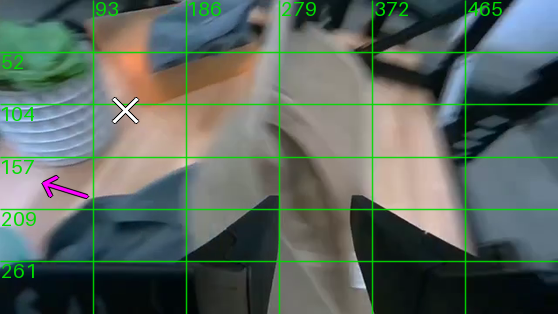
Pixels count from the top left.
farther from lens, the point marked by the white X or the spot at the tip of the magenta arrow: The point marked by the white X
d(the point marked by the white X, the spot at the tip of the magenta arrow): 16.2 cm
